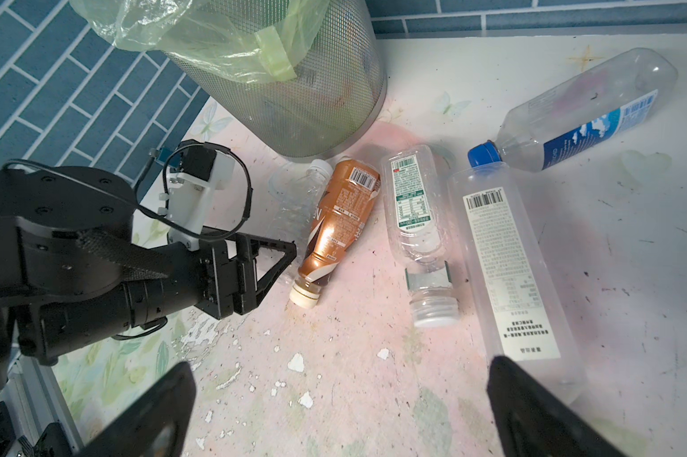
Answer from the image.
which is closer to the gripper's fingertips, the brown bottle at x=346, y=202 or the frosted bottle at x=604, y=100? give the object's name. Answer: the brown bottle
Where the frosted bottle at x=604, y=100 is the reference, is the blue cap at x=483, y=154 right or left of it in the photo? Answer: left
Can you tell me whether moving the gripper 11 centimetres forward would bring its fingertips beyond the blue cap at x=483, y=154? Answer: no
